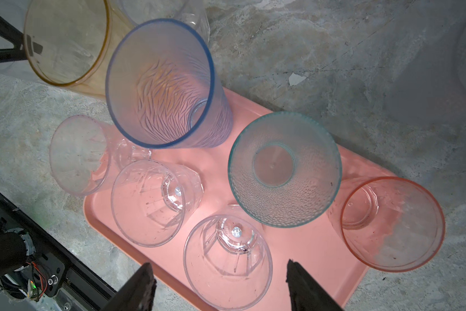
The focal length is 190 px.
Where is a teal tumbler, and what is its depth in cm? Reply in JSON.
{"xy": [284, 168], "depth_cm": 13.8}
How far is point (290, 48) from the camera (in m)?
0.243
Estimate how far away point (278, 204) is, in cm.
13.9
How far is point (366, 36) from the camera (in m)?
0.225
